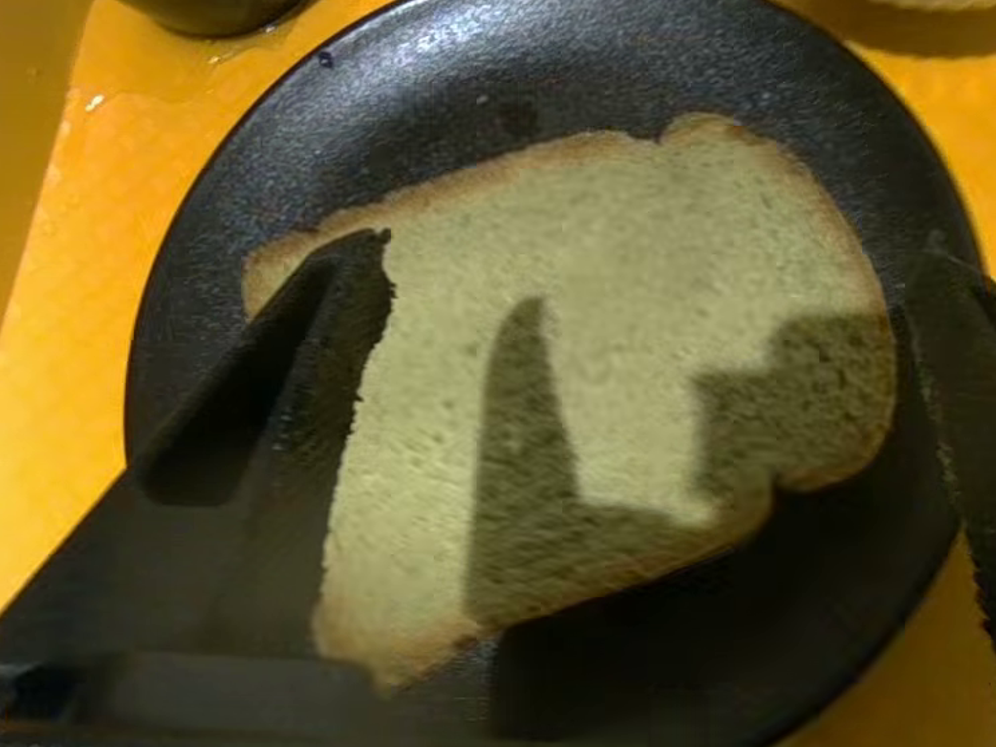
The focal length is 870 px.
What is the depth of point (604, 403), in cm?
17.4
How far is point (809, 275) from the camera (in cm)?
17.5
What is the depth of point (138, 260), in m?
0.24
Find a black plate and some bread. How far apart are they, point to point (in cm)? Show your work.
Black plate: pixel (541, 51), depth ≈ 21.7 cm
Bread: pixel (631, 370), depth ≈ 17.5 cm
Offset in the image plane ≈ 7.9 cm
Depth offset = 21.7 - 17.5 = 4.2 cm
Total distance = sqrt(offset in the image plane^2 + depth offset^2) = sqrt(7.9^2 + 4.2^2) = 8.9 cm
